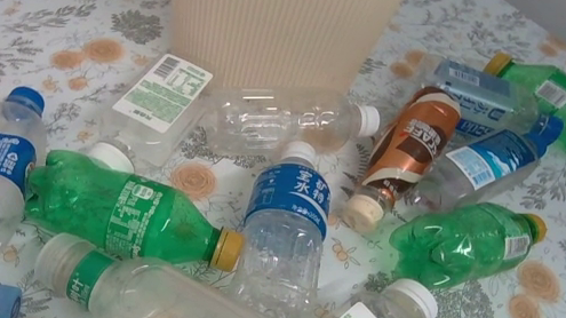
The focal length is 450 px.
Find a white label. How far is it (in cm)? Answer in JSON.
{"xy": [174, 82], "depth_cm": 41.5}
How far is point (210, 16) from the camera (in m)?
0.393
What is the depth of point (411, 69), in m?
0.553
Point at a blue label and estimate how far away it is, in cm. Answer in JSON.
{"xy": [293, 188], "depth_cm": 33.9}
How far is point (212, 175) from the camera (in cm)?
41.4
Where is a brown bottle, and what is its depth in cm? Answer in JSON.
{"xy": [417, 136], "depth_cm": 40.3}
